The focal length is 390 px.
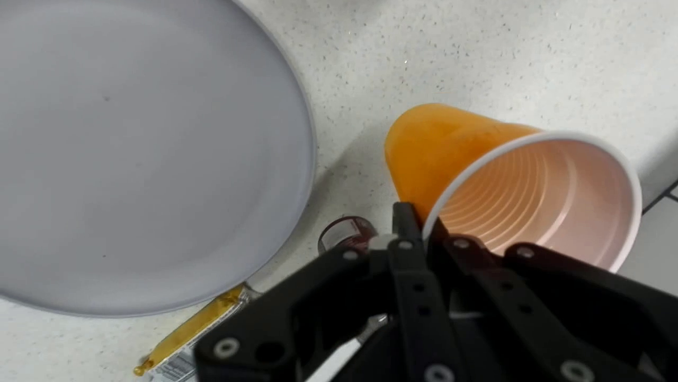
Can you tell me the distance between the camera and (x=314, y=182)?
0.305 metres

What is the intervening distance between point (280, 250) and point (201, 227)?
0.073 m

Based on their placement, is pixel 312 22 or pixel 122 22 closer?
pixel 122 22

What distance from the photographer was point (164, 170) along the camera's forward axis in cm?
27.9

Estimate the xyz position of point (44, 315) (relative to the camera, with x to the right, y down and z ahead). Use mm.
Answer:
(-238, 103, 309)

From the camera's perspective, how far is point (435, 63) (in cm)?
30.7

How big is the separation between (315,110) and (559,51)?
22.1 cm

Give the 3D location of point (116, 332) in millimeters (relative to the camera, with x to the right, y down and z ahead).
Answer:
(-197, 127, 336)

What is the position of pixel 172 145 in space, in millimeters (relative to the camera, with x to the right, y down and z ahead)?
(-120, -29, 272)

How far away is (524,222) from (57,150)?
0.947 ft

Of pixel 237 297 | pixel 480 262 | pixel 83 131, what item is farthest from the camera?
pixel 237 297

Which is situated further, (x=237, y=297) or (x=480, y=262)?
(x=237, y=297)

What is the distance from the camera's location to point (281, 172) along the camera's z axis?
30.4cm

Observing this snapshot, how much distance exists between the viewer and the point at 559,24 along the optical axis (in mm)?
324

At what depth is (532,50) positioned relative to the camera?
329 millimetres

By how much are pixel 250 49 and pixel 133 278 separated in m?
0.205

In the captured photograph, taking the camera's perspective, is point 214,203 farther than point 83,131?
Yes

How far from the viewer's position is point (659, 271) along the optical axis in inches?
17.86

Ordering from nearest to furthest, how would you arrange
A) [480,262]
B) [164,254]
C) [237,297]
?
1. [480,262]
2. [164,254]
3. [237,297]

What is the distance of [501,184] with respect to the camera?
21.3 centimetres

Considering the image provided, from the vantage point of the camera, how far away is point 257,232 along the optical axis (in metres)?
0.323

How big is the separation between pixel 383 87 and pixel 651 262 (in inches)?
16.14

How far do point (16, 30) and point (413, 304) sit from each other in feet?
0.863
